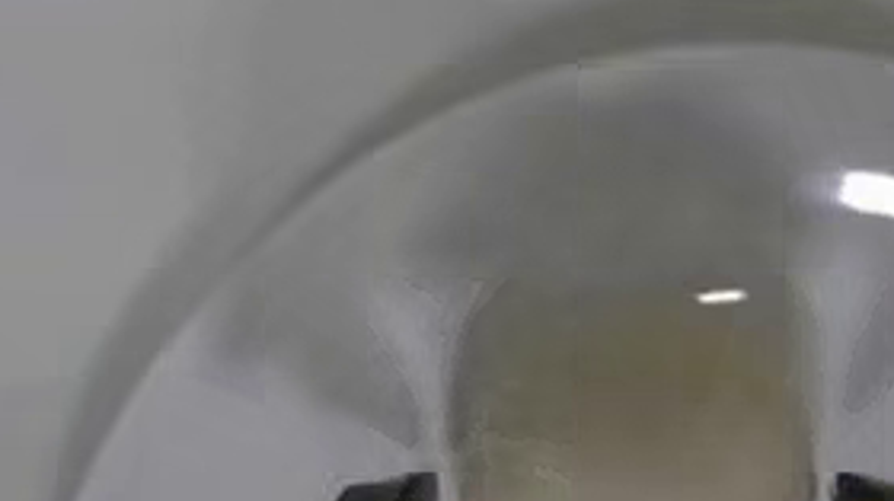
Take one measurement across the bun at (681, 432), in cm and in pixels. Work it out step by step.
True size ≈ 8.8 cm
Endpoints: (448, 432), (815, 432)
Size in the image = 815 − 448 = 367 px
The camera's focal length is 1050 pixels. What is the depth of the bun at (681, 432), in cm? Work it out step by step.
Depth = focal length × true size / size in the image = 1050 × 8.8 / 367 = 25.2 cm
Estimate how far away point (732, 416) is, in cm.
25.2
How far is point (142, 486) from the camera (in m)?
0.226
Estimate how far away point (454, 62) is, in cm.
25.5
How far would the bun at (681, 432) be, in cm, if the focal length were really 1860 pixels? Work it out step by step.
Depth = focal length × true size / size in the image = 1860 × 8.8 / 367 = 44.6 cm
